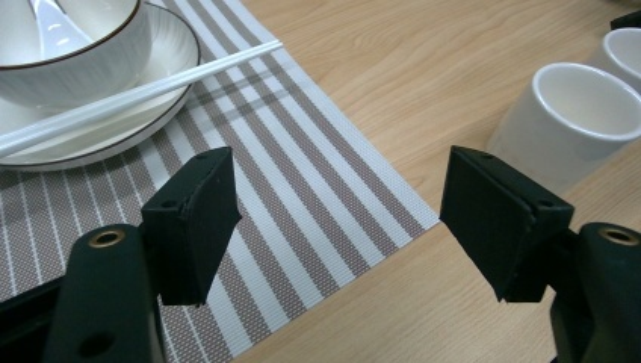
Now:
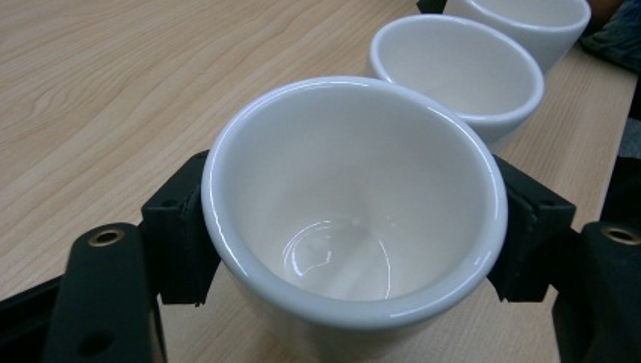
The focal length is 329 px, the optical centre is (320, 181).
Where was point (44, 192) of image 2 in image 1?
[370, 87]
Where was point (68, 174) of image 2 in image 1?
[380, 82]
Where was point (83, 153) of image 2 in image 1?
[386, 73]
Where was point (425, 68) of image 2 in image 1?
[627, 61]
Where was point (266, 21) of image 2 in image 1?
[487, 17]
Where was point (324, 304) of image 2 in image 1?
[583, 131]
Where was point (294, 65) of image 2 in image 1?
[507, 50]
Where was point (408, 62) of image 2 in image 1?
[618, 55]
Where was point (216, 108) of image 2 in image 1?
[458, 65]
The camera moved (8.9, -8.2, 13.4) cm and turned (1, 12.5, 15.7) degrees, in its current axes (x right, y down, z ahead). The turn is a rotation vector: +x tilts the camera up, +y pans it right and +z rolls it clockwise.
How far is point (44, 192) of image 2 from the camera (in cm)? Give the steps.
Same point in image 1: (370, 87)
Lens distortion: small
With the camera's turn undone = (370, 87) rotated by (-1, -12.5, -15.7) degrees = (272, 93)
Parallax in x = 272 - 44 = 228 px
Pixels from centre = 272 - 320 = -48 px
Depth = (focal length × move right - pixels from centre × move ahead) / parallax = (329 × 8.9 - (-48) × 13.4) / 228 = (2928.1 - (-643.2)) / 228 = 3571.3 / 228 = 15.7 cm
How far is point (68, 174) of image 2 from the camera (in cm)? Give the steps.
Same point in image 1: (380, 82)
Lens distortion: small
With the camera's turn undone = (380, 82) rotated by (-1, -12.5, -15.7) degrees = (281, 86)
Parallax in x = 281 - 68 = 213 px
Pixels from centre = 281 - 320 = -39 px
Depth = (focal length × move right - pixels from centre × move ahead) / parallax = (329 × 8.9 - (-39) × 13.4) / 213 = (2928.1 - (-522.6)) / 213 = 3450.7 / 213 = 16.2 cm
